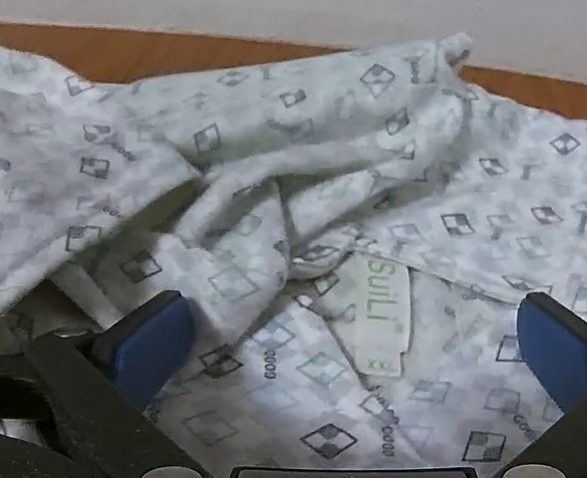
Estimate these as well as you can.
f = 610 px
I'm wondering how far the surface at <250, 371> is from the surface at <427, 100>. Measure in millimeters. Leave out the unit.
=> 119
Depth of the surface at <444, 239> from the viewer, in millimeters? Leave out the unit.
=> 190
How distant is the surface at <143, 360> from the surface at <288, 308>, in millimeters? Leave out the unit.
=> 62
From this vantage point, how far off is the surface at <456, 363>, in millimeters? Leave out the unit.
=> 155
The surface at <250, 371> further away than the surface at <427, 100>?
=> Nope
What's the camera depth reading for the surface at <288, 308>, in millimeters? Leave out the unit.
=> 166
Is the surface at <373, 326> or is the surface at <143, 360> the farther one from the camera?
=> surface at <373, 326>
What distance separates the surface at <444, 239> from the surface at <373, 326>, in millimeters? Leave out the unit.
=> 43
